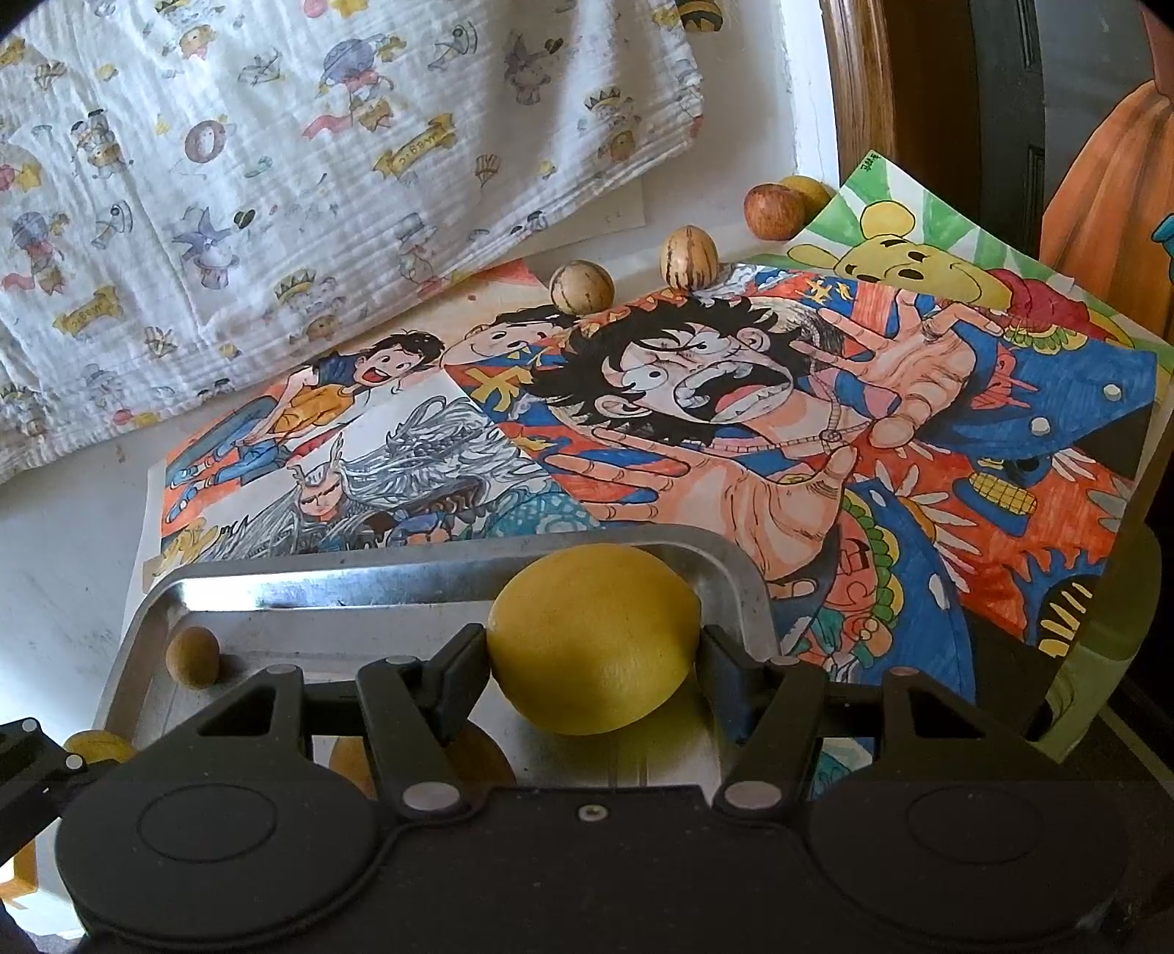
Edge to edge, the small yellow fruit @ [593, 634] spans 5cm.
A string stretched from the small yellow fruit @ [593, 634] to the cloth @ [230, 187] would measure 42cm.
